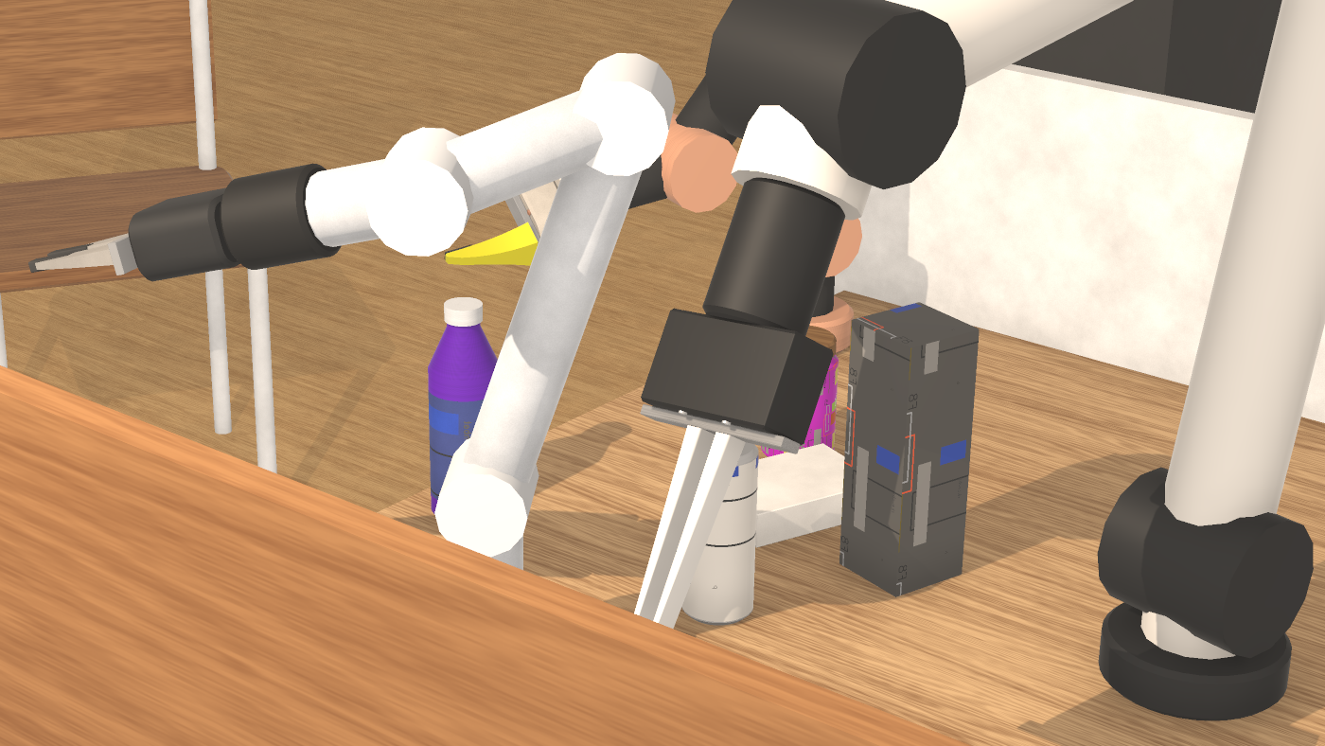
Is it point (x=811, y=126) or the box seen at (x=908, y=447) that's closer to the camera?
Point (x=811, y=126).
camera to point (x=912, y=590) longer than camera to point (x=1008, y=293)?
No.
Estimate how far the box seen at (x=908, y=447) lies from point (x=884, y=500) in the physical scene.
0.05 meters.
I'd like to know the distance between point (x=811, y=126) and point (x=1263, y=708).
0.60 meters.
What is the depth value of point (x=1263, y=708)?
1.65 meters.
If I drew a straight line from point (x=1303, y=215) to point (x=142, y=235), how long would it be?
0.74 meters.
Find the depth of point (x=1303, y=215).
1.56 meters.
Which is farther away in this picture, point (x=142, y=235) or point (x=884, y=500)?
Point (x=884, y=500).
